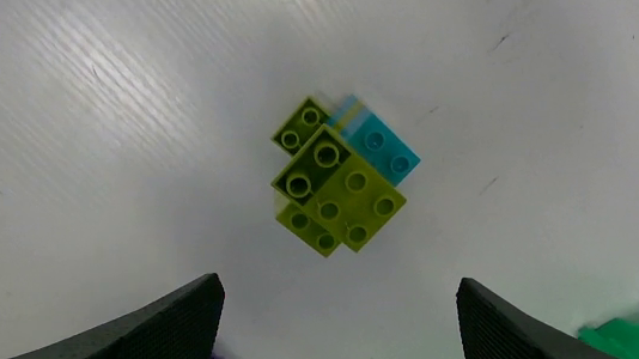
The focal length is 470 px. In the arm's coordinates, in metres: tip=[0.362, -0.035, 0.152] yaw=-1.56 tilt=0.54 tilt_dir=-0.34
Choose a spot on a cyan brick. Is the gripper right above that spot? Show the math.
Cyan brick: pixel (388, 153)
Where the gripper would land: (318, 223)
Offset right in the image: about 0.035 m
Offset up in the image: about 0.024 m
Image right, in the arm's axes = (cos(yaw), sin(yaw)) = (cos(-1.56), sin(-1.56)) = (0.011, -1.000)
Image up, in the arm's axes = (-sin(yaw), cos(yaw)) = (1.000, 0.011)
Move = offset right * image right + offset up * image up = 0.035 * (0.011, -1.000) + 0.024 * (1.000, 0.011) = (0.024, -0.035) m
New position = tip + move = (0.362, -0.035) + (0.024, -0.035) = (0.386, -0.070) m
Distance to move = sqrt(0.024^2 + (-0.035)^2) = 0.042 m
Lined up (within 0.02 m)? 0.042 >= 0.02, so no
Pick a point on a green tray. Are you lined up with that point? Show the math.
Green tray: pixel (633, 339)
Where the gripper would land: (318, 223)
Offset right in the image: about 0.243 m
Offset up in the image: about -0.136 m
Image right, in the arm's axes = (cos(yaw), sin(yaw)) = (cos(-1.56), sin(-1.56)) = (0.011, -1.000)
Image up, in the arm's axes = (-sin(yaw), cos(yaw)) = (1.000, 0.011)
Move = offset right * image right + offset up * image up = 0.243 * (0.011, -1.000) + (-0.136) * (1.000, 0.011) = (-0.133, -0.244) m
New position = tip + move = (0.362, -0.035) + (-0.133, -0.244) = (0.229, -0.279) m
Distance to move = sqrt((-0.133)^2 + (-0.244)^2) = 0.278 m
Lined up (within 0.02 m)? 0.278 >= 0.02, so no
